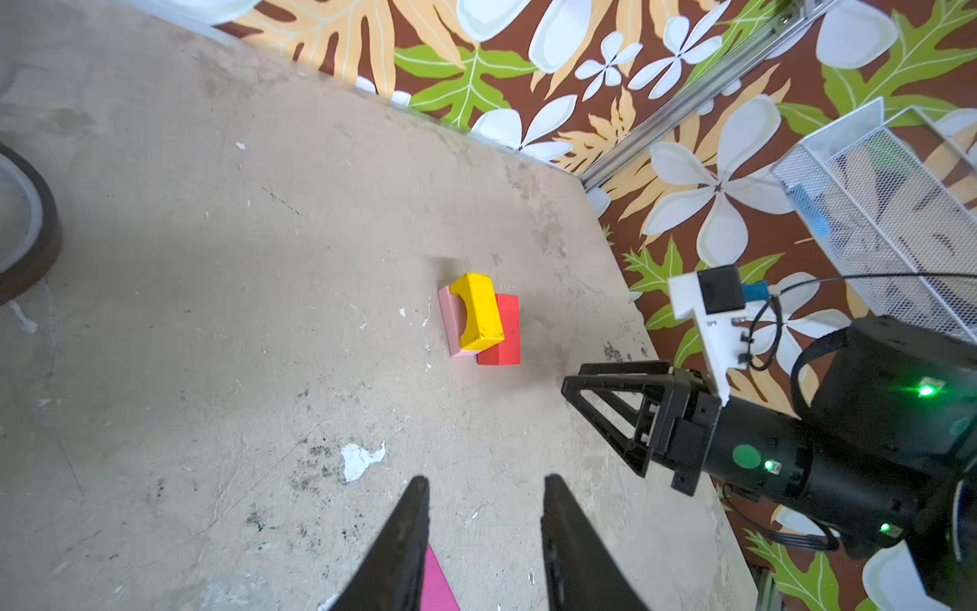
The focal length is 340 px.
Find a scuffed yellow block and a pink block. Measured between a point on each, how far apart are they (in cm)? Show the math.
Scuffed yellow block: at (483, 334), depth ~ 27.9 cm
Pink block: at (453, 306), depth ~ 30.6 cm
Difference across the image ~ 3.4 cm
Depth difference = 30.6 - 27.9 = 2.7 cm
Total distance = sqrt(difference across the image**2 + depth difference**2) = sqrt(3.4**2 + 2.7**2) = 4.3 cm
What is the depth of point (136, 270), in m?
0.188
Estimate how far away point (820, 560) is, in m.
0.521
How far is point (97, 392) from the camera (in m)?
0.162
